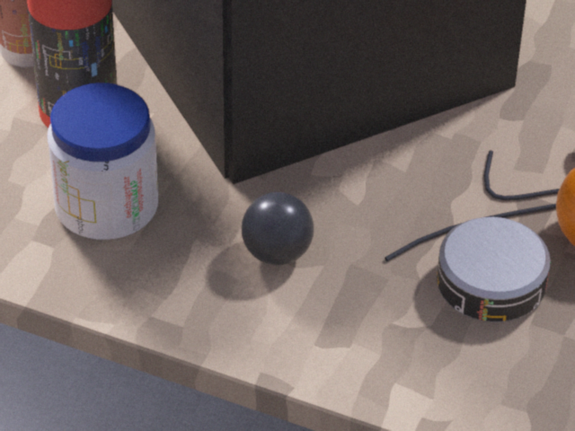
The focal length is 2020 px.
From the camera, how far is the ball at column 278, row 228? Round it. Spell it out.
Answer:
one hundred fifty-four centimetres
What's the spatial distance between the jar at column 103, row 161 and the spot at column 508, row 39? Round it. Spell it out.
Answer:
thirty-seven centimetres
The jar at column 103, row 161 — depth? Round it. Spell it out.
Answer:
one hundred fifty-three centimetres
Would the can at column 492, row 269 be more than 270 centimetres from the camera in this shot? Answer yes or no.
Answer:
no
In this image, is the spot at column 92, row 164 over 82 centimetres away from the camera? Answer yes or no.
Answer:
yes
